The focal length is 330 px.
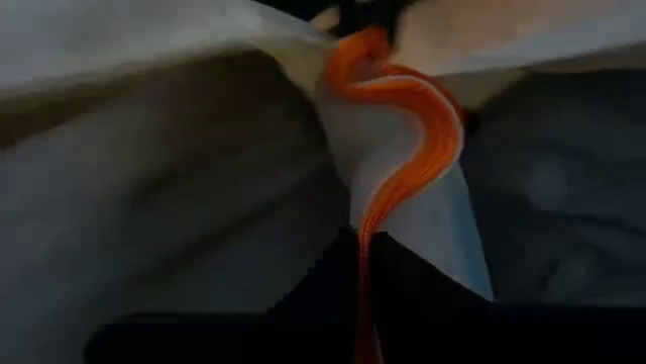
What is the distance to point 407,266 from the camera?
0.240 feet

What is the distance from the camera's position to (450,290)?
0.204 feet

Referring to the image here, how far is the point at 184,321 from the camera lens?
0.034 metres

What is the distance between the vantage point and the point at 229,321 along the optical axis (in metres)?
0.034

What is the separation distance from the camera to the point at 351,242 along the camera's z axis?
3.52 inches

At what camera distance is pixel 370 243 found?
9.0 centimetres

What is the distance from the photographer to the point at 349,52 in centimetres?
13.0
